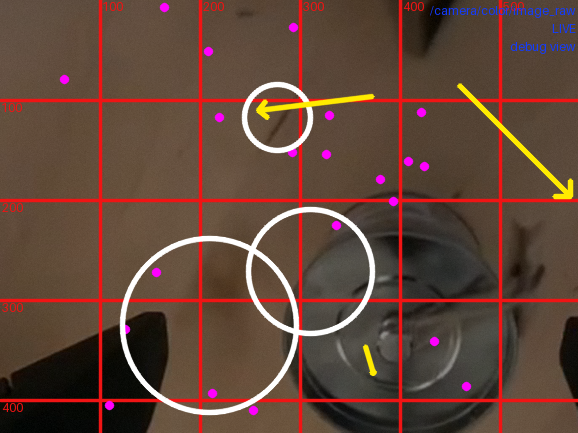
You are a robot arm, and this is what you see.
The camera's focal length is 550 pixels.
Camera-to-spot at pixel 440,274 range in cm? Approx. 17.9 cm
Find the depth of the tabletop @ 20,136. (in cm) Approx. 29.1 cm
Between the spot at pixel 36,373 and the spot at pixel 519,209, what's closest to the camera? The spot at pixel 36,373
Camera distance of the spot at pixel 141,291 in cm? Approx. 29.1 cm
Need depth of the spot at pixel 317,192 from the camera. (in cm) Approx. 26.3 cm
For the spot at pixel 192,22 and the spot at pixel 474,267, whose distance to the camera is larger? The spot at pixel 192,22
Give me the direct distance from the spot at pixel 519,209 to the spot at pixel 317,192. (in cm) Approx. 9.3 cm
